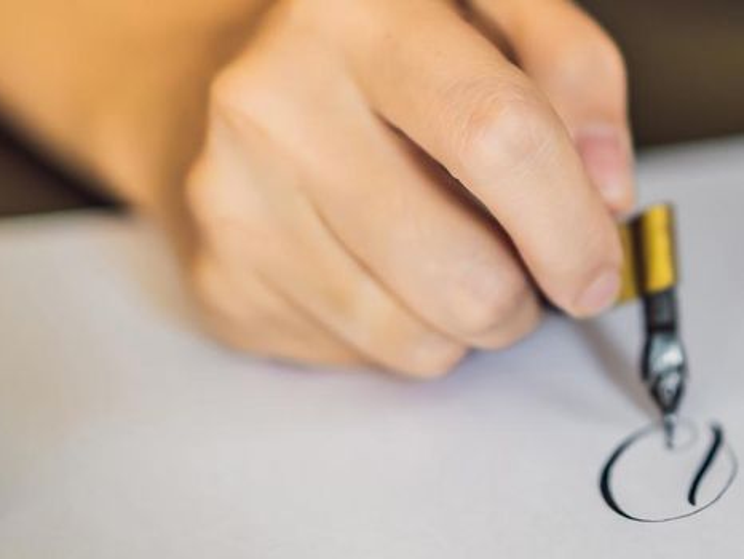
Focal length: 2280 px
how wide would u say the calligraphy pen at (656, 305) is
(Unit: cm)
1.1 cm

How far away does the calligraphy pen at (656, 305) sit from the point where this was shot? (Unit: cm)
45.2 cm

